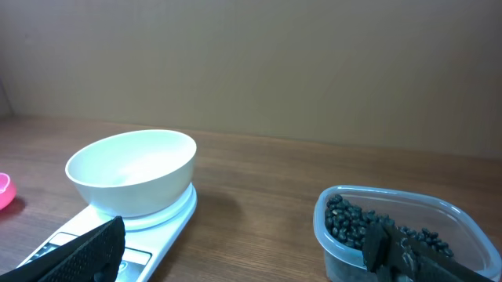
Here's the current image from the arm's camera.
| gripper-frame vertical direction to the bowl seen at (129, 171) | down |
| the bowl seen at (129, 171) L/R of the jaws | left |
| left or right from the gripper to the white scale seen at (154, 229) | left |
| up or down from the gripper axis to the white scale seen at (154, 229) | down |
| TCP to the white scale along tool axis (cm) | 17.3 |
